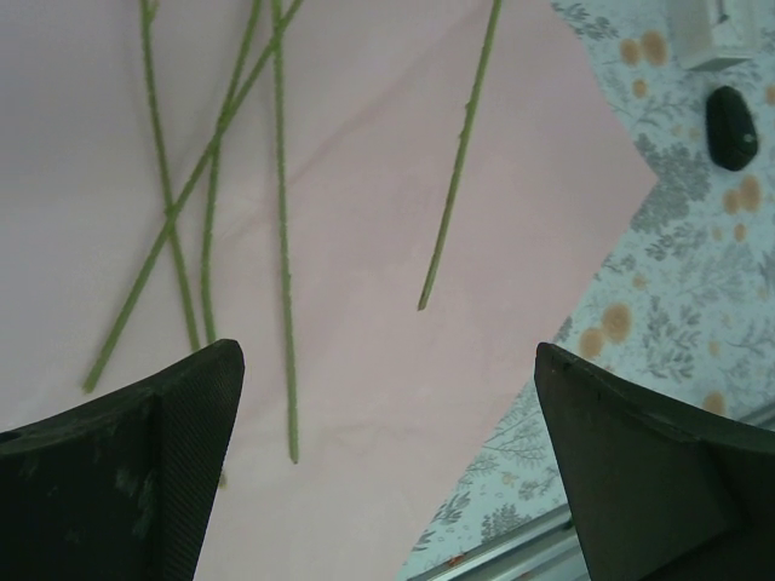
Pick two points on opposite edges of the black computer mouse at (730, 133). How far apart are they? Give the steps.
Actual size ≈ 9.7 cm
Endpoints: (723, 86), (737, 169)
Size in pixels = √((737 - 723)² + (169 - 86)²) = 84 px
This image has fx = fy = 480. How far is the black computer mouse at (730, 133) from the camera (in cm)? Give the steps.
Depth = focal length · actual size / size in pixels = 480 · 9.7 / 84 = 55.4 cm
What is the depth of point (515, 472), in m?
0.412
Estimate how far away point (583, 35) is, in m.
0.466
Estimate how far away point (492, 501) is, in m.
0.402
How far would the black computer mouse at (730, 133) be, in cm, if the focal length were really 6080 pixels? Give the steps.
Depth = focal length · actual size / size in pixels = 6080 · 9.7 / 84 = 702.1 cm
